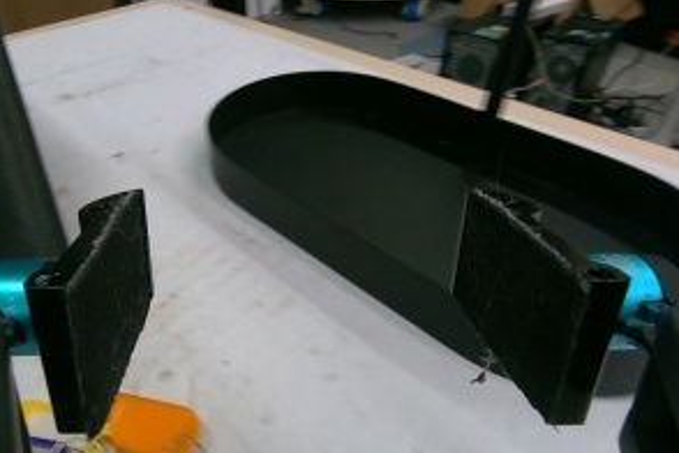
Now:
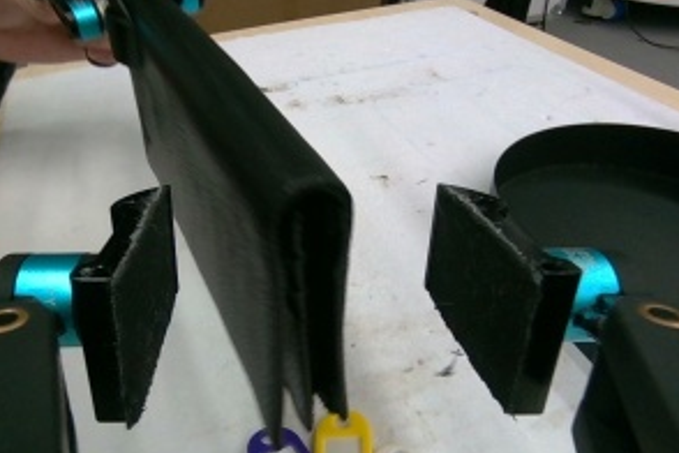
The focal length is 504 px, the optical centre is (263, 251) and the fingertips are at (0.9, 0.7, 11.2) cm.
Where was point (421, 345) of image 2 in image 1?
[171, 282]
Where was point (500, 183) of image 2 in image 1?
[218, 139]
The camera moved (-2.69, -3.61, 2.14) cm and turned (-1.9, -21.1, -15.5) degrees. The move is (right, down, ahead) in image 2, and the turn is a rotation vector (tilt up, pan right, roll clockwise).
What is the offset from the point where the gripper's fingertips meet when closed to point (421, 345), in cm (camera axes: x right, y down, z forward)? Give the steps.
Match in image 1: (171, 282)
Lens distortion: small
Corrected for the turn = (171, 282) rotated by (1.9, 21.1, 15.5) degrees = (354, 265)
Disparity in y = 265 - 345 = -80 px
Pixels from centre = 265 - 251 = 14 px
Depth = (focal length × move down - pixels from centre × move ahead) / disparity = (504 × (-3.61) - 14 × 2.14) / (-80) = (-1819.44 - 29.96) / (-80) = -1849.4 / (-80) = 23.1 cm
Right of the camera = (x - centre x) × depth / focal length = (421 - 263) × 23.1 / 504 = 7.2 cm
Down from the camera = (y - centre y) × depth / focal length = (345 - 251) × 23.1 / 504 = 4.3 cm
Offset = (right, down, depth) - fingertips = (7.2, 4.3, 23.1) - (0.9, 0.7, 11.2) = (6.3, 3.6, 11.9) cm
Is that point where the fingertips would close? no
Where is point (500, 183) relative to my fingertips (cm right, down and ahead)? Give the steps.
Match in image 1: (218, 139)
Lens distortion: small
Corrected for the turn = (218, 139) rotated by (1.9, 21.1, 15.5) degrees = (442, 133)
Disparity in x = 442 - 500 = -58 px
Pixels from centre = 442 - 263 = 179 px
Depth = (focal length × move right - pixels from centre × move ahead) / disparity = (504 × (-2.69) - 179 × 2.14) / (-58) = (-1355.76 - 383.06) / (-58) = -1738.82 / (-58) = 30.0 cm
Right of the camera = (x - centre x) × depth / focal length = (500 - 263) × 30.0 / 504 = 14.1 cm
Down from the camera = (y - centre y) × depth / focal length = (183 - 251) × 30.0 / 504 = -4.0 cm
Offset = (right, down, depth) - fingertips = (14.1, -4.0, 30.0) - (0.9, 0.7, 11.2) = (13.2, -4.7, 18.8) cm
Is that point where the fingertips would close? no
